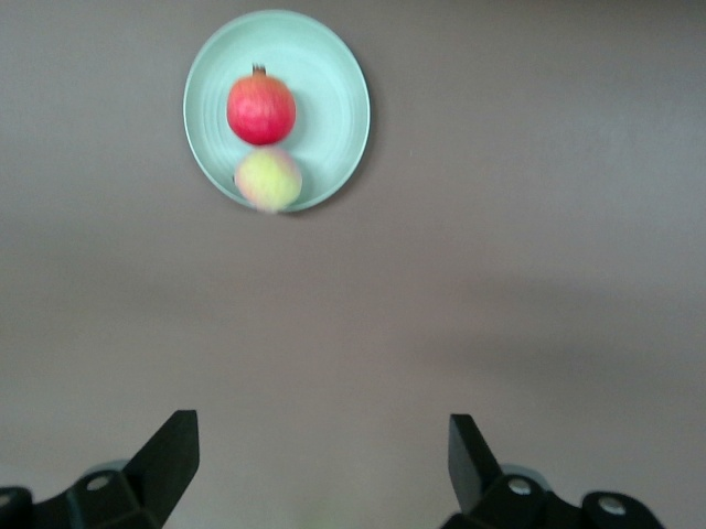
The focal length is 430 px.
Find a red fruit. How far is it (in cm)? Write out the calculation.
Position in the image: (260, 110)
Endpoints: (232, 87), (289, 131)
Span in the image = sqrt((289 - 232)^2 + (131 - 87)^2) = 72 px
Real span ≈ 7.7 cm
Distance = focal length * real span / span in the image = 430 * 7.7 / 72 = 46.0 cm
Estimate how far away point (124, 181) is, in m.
0.57
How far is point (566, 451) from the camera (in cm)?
58.7
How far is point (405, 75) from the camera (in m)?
0.52
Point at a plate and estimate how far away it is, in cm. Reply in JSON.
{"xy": [300, 52], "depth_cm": 51.6}
